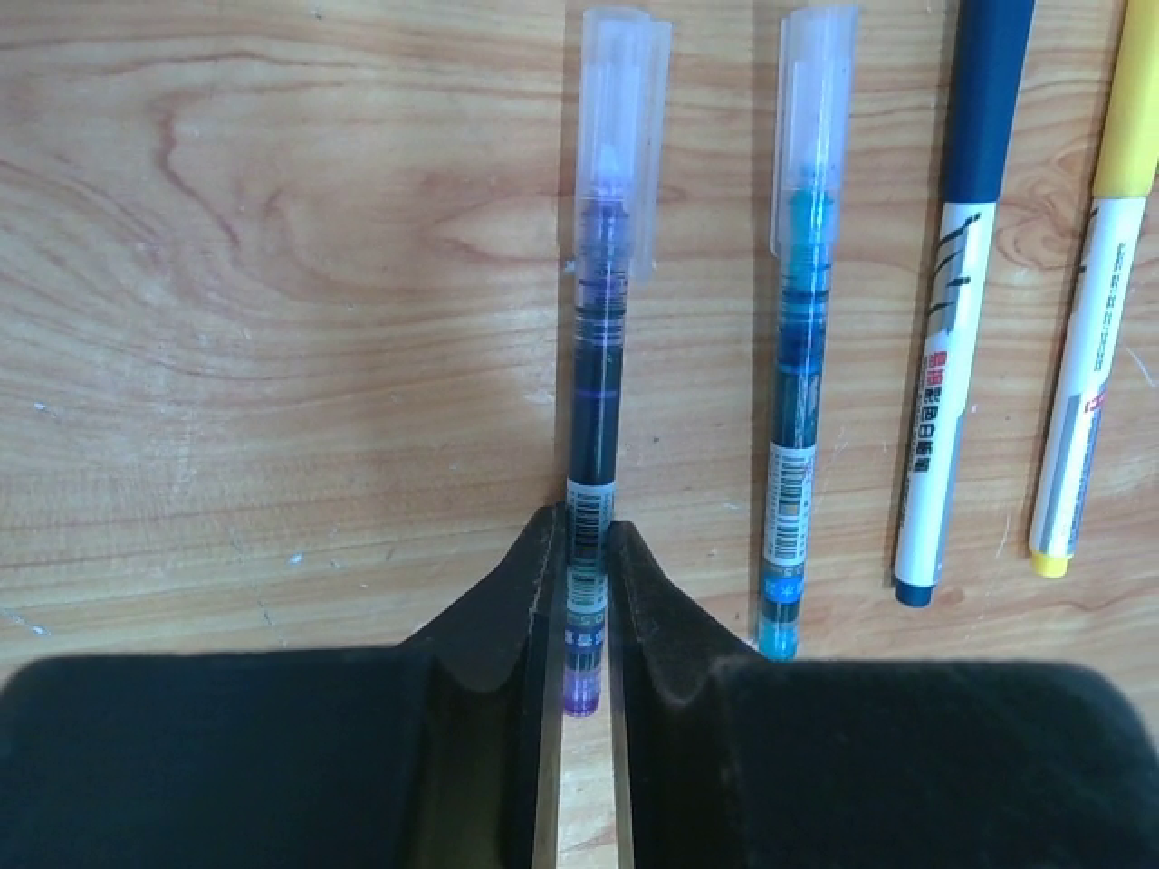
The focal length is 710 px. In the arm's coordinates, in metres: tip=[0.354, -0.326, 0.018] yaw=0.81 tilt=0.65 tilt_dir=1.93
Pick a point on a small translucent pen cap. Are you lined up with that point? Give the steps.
Small translucent pen cap: pixel (625, 44)
Where the gripper would land, going straight down: (580, 520)
Offset right in the image ≈ 0.004 m
Offset up in the image ≈ 0.092 m
Image right, in the arm's axes = (cos(yaw), sin(yaw)) = (cos(0.81), sin(0.81)) = (0.689, 0.724)
Image up, in the arm's axes = (-sin(yaw), cos(yaw)) = (-0.724, 0.689)
Move = offset right × image right + offset up × image up = 0.004 × (0.689, 0.724) + 0.092 × (-0.724, 0.689) = (-0.064, 0.066) m
Goal = tip + move = (0.354, -0.326) + (-0.064, 0.066) = (0.290, -0.260) m
Length of the move = √((-0.064)² + 0.066²) = 0.092 m
Lined up (within 0.02 m)? 0.092 ≥ 0.02, so no
